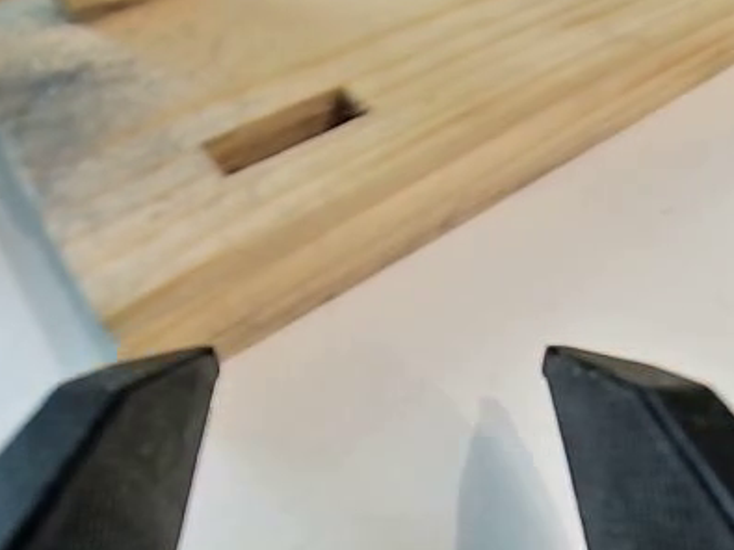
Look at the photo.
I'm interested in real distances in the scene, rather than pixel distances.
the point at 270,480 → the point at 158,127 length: 4 inches
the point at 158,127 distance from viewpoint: 6 inches
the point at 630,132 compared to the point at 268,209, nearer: the point at 268,209
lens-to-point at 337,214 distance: 5 inches
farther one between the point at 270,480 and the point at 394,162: the point at 394,162
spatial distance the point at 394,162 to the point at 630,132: 3 inches
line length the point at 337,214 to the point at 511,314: 2 inches
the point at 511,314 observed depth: 5 inches
